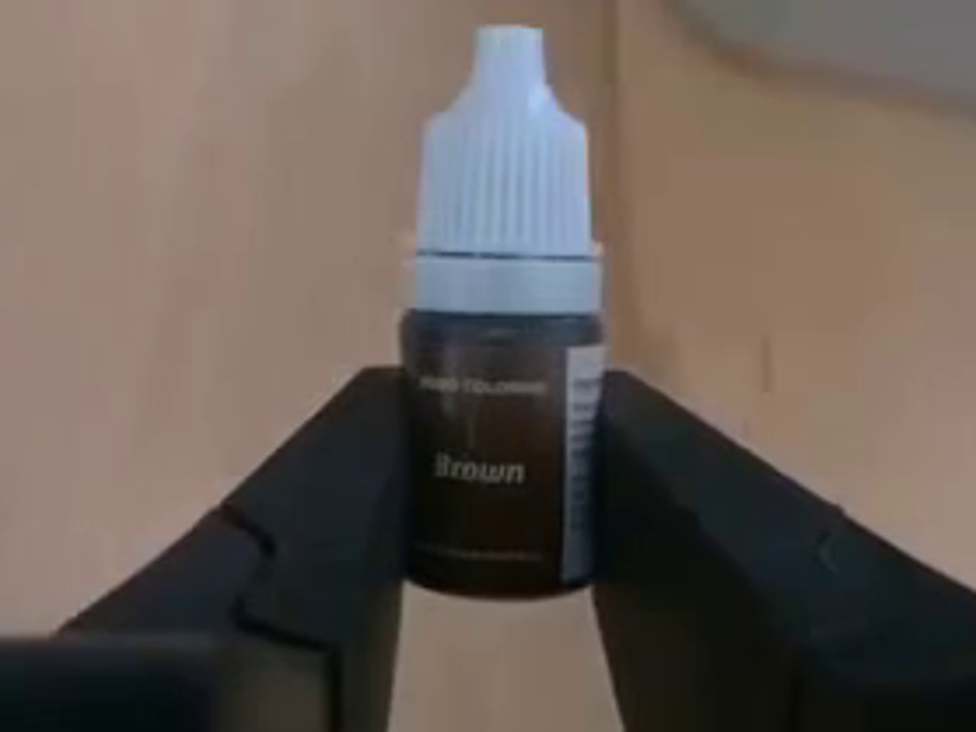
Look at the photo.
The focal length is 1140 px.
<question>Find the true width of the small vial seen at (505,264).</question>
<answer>Approximately 1.6 cm</answer>
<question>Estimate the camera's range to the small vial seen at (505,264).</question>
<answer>Approximately 9.4 cm</answer>
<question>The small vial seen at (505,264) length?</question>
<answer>Approximately 4.9 cm</answer>
